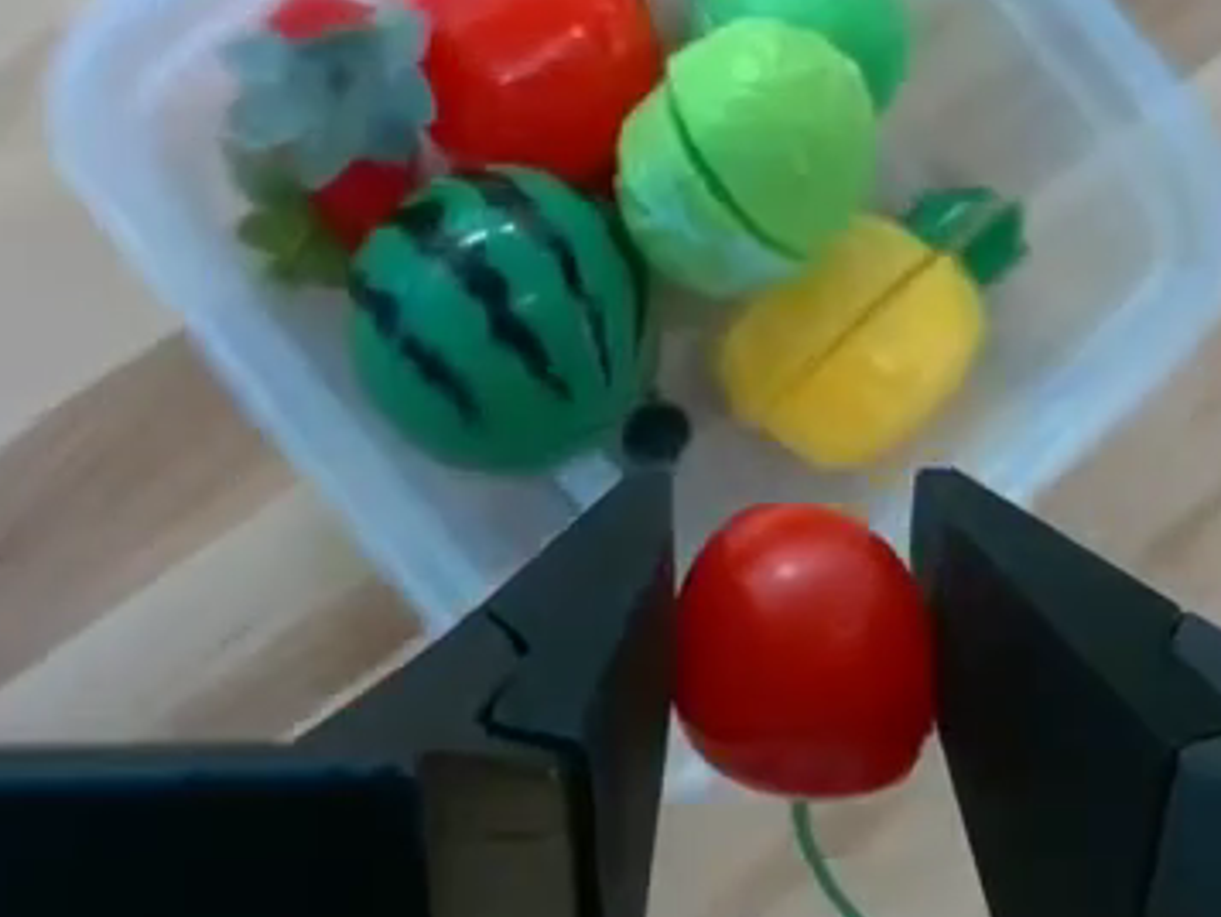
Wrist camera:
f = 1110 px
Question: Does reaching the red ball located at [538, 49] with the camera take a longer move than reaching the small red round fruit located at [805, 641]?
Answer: yes

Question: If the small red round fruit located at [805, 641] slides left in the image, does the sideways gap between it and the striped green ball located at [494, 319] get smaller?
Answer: yes

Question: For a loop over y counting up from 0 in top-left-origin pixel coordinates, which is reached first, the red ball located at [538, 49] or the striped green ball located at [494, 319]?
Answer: the red ball

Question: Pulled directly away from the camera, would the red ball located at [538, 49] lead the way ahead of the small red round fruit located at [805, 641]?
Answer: yes

